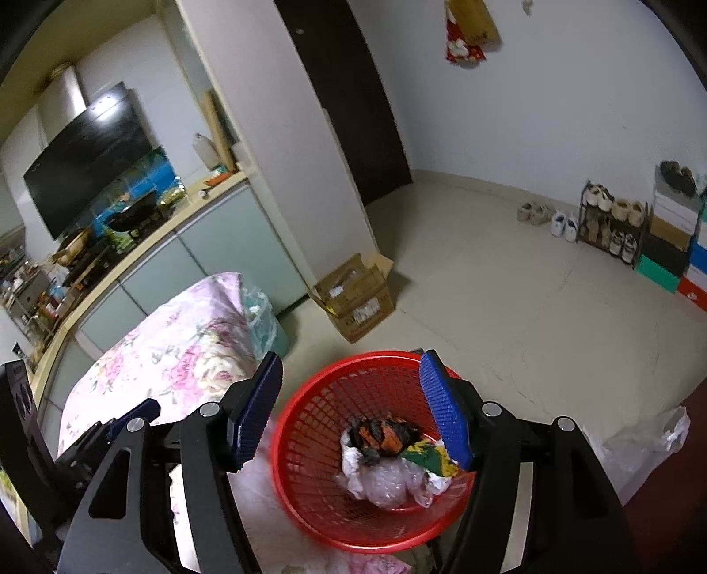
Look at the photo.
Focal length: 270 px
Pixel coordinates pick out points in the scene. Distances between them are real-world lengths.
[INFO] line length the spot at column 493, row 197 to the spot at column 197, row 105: 202 cm
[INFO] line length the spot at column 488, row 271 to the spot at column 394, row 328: 54 cm
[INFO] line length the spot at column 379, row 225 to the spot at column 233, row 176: 108 cm
